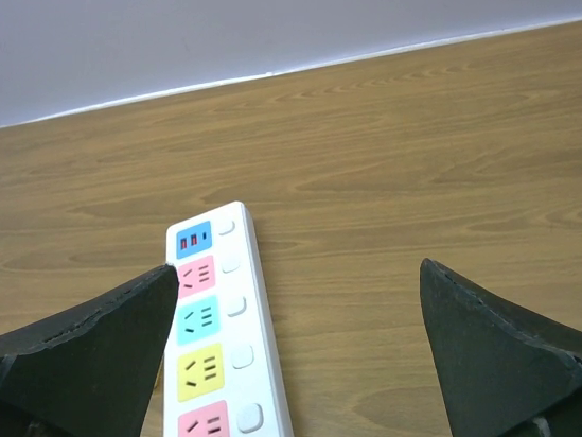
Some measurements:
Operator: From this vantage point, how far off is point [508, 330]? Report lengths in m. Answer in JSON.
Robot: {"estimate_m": 0.083}
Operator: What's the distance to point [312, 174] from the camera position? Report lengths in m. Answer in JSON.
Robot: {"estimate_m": 0.431}
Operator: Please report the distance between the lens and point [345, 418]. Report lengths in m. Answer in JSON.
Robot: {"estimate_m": 0.265}
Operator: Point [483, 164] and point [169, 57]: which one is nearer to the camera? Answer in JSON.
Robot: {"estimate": "point [483, 164]"}
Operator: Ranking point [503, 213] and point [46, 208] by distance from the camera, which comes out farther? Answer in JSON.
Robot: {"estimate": "point [46, 208]"}
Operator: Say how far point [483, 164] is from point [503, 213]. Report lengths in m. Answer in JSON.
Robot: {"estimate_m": 0.060}
